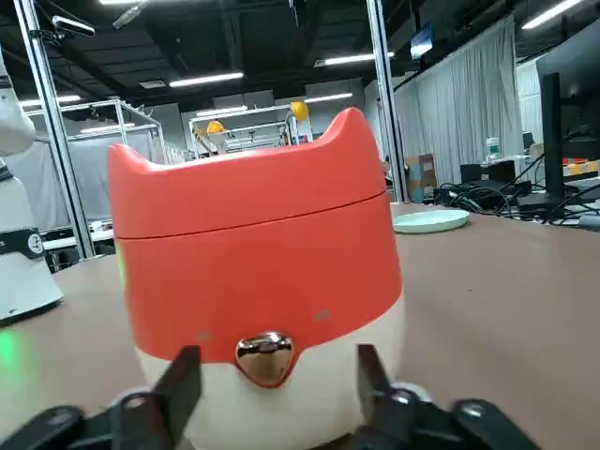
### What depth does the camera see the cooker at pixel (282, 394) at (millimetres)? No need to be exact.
I'd estimate 173 mm.

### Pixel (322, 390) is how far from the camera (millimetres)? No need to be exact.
Around 179 mm.

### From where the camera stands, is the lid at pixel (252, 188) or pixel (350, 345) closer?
Pretty sure it's the lid at pixel (252, 188).

